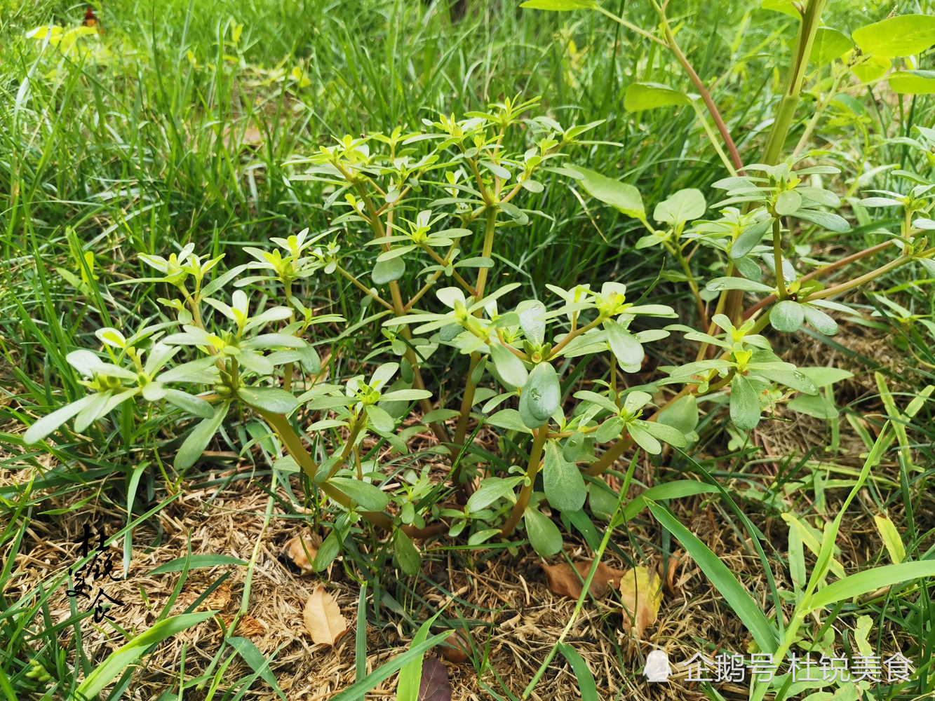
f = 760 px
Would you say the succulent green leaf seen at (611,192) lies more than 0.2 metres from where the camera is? yes
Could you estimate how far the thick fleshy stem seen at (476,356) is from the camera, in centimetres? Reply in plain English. Relative to the camera, the thick fleshy stem seen at (476,356) sits at a depth of 27.5 centimetres.
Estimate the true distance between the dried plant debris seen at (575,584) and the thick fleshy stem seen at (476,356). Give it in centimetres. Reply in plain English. The dried plant debris seen at (575,584) and the thick fleshy stem seen at (476,356) sit about 9.6 centimetres from each other.
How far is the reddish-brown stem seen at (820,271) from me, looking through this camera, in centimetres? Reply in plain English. The reddish-brown stem seen at (820,271) is at a depth of 26.5 centimetres.
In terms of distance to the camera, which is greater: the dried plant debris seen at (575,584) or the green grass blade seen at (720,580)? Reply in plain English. In this photo, of the dried plant debris seen at (575,584) and the green grass blade seen at (720,580), the more distant one is the dried plant debris.
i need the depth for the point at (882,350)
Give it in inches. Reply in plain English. From the lens, the point at (882,350) is about 14.7 inches away.
